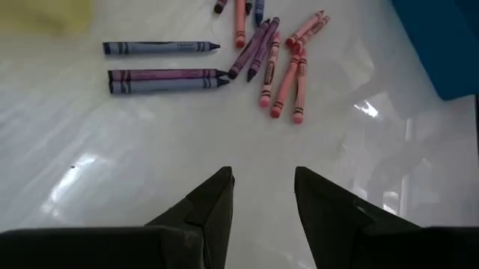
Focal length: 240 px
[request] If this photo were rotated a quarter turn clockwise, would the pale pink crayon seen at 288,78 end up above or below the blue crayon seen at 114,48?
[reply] Below.
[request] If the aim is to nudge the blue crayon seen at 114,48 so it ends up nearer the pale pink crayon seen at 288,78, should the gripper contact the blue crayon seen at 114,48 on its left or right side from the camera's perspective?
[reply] Left.
